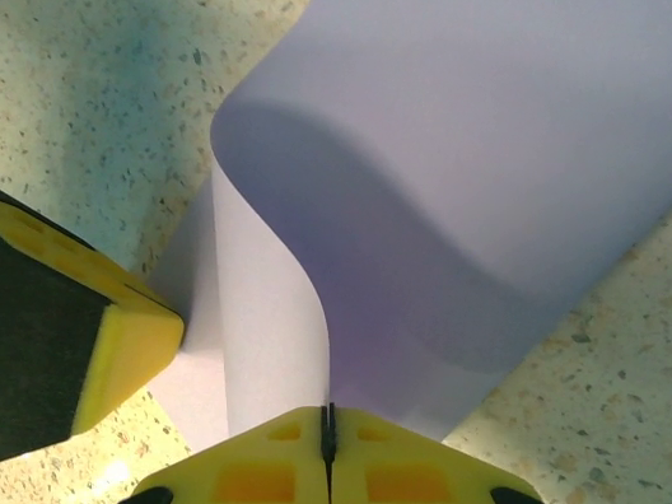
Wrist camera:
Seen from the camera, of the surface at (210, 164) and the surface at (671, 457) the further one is the surface at (210, 164).
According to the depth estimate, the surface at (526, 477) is 0.108 meters from the camera.
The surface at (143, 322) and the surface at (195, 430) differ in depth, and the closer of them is the surface at (143, 322).
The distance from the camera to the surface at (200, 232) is 0.150 meters.
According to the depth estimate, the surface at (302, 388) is 0.116 meters from the camera.
